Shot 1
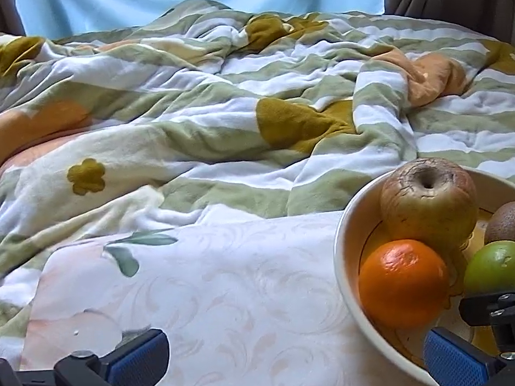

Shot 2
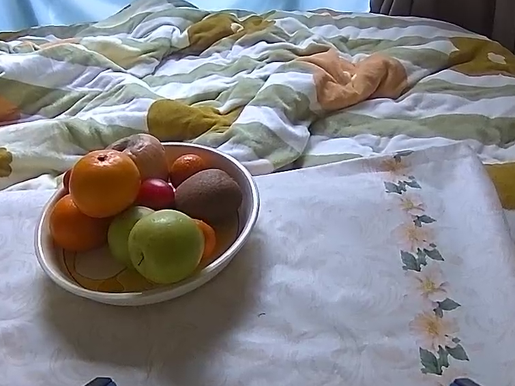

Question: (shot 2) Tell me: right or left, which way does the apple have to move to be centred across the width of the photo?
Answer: Right.

